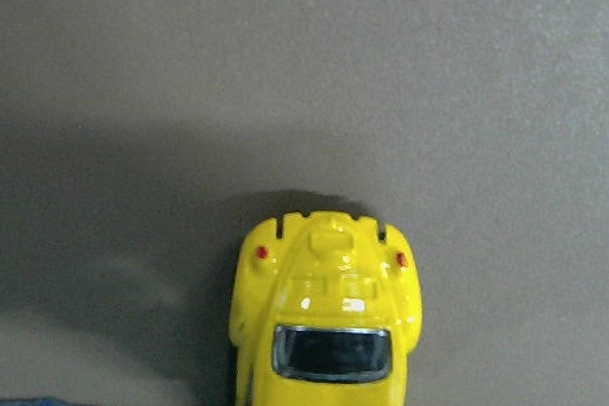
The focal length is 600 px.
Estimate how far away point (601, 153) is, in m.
0.15
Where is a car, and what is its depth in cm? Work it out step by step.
Location: (326, 308)
Opposite edges: (229, 324), (420, 324)
Apparent size = 420 − 229 = 191 px
Real size ≈ 4.3 cm
Depth = focal length × real size ÷ apparent size = 600 × 4.3 ÷ 191 = 13.5 cm
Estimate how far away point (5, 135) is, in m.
0.15
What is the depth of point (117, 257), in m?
0.16
